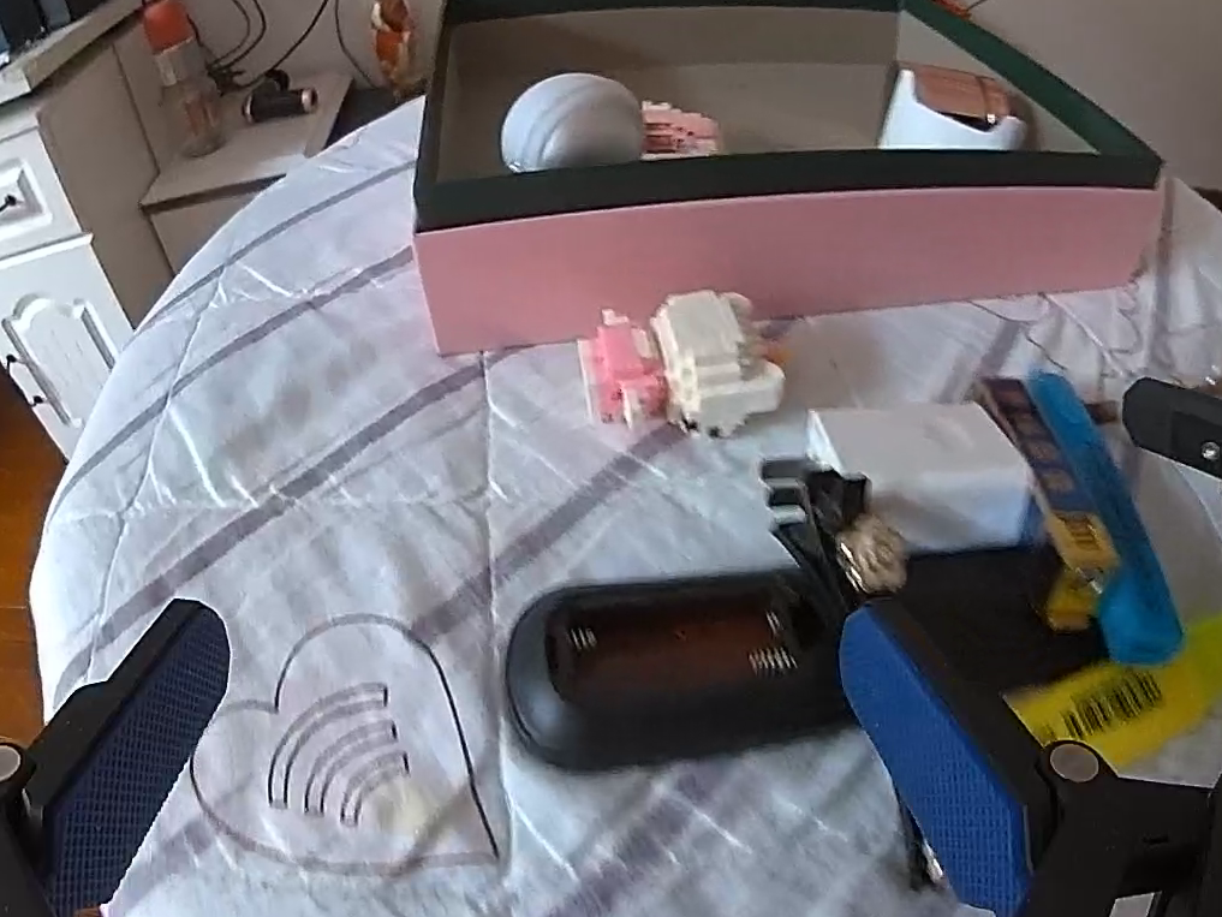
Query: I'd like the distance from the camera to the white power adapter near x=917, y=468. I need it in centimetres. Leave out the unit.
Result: 15.0
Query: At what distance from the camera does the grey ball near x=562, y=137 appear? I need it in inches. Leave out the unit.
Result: 8.2
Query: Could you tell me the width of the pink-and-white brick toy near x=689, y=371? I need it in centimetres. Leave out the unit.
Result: 5.0
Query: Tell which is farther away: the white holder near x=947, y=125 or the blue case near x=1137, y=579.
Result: white holder
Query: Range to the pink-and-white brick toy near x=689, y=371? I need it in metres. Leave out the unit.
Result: 0.187
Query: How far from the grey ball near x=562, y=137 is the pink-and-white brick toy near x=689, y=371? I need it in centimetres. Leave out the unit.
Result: 7.9
